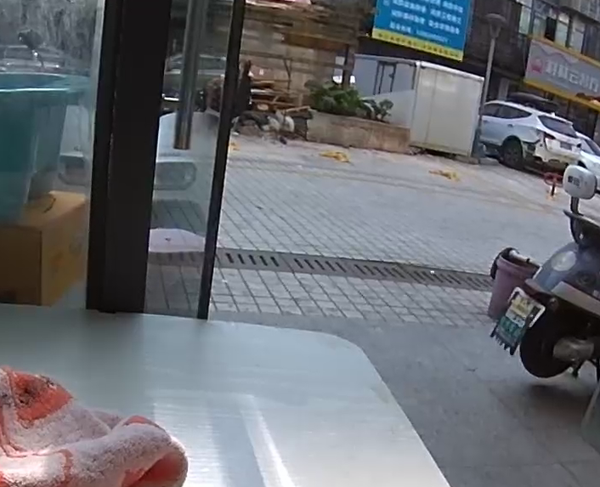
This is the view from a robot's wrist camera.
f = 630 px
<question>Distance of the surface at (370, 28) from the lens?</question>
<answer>581 cm from the camera.</answer>
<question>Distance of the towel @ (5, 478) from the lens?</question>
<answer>27 cm from the camera.</answer>
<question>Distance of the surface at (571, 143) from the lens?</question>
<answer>577 cm from the camera.</answer>
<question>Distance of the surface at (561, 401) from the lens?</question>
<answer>246 cm from the camera.</answer>
